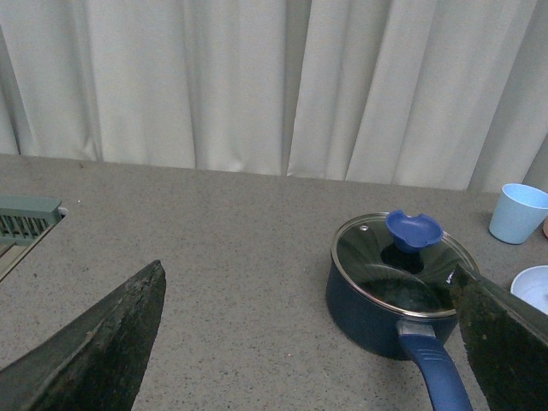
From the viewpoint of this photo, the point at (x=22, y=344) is 37 cm away.
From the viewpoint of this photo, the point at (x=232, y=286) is 46 cm away.
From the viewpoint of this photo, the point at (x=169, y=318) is 41 cm away.
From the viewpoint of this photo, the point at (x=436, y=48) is 59 cm away.
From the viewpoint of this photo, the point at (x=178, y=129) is 69 cm away.
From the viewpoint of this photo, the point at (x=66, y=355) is 6 cm away.
